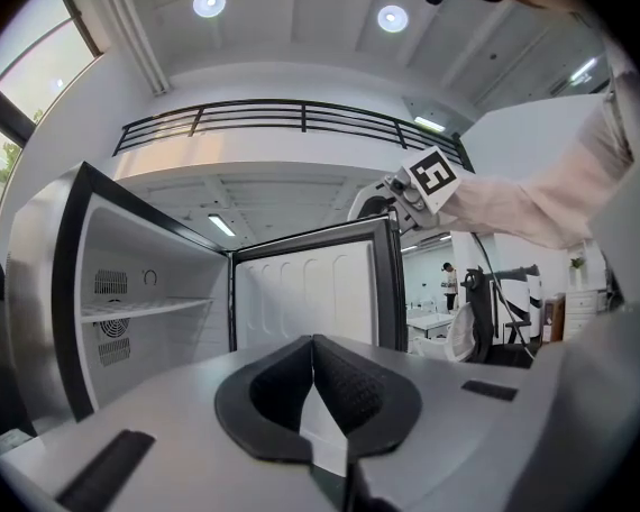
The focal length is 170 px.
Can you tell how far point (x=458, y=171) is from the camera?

214 cm.

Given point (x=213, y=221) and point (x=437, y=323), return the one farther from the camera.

Point (x=213, y=221).

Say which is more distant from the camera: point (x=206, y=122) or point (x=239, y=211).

Point (x=239, y=211).

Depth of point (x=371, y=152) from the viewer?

182 cm.

